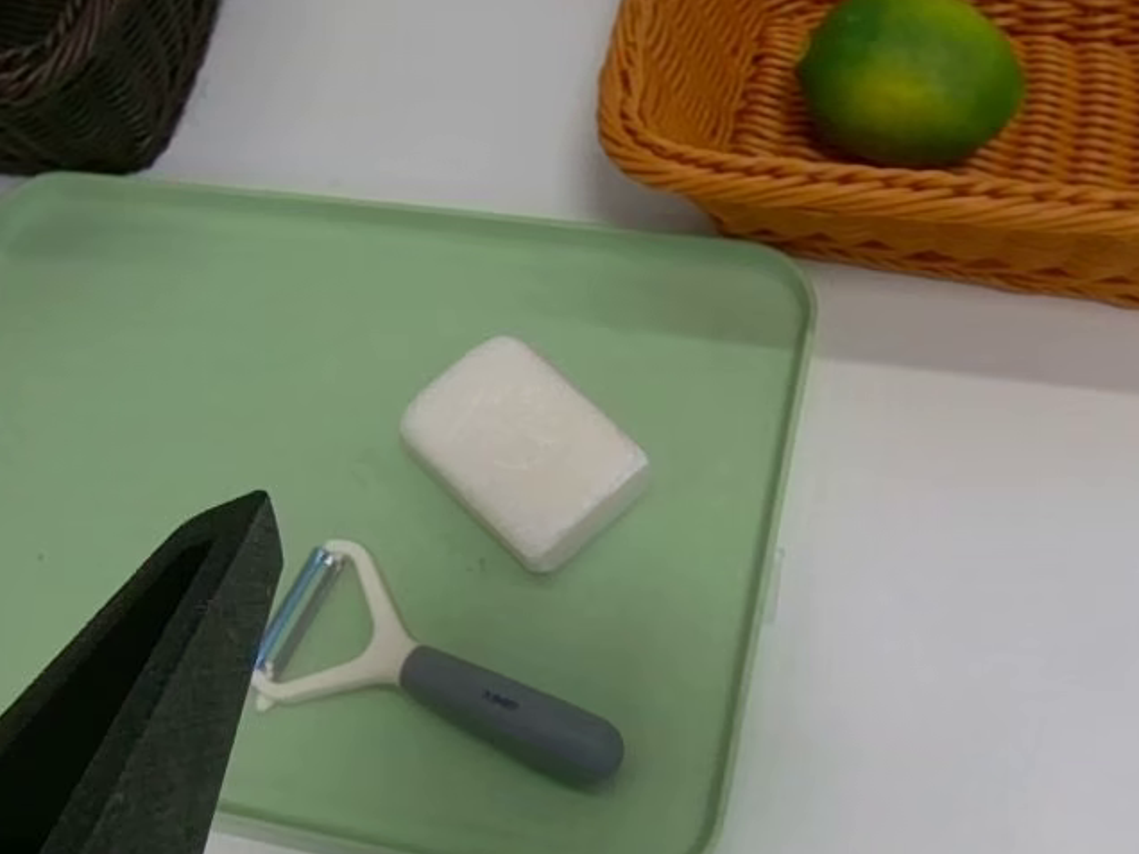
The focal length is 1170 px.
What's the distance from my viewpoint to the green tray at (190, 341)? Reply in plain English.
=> Close to 50.3 centimetres.
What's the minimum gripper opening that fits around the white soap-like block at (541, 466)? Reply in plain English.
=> Close to 6.1 centimetres.
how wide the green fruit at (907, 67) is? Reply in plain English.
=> I'd estimate 7.6 centimetres.
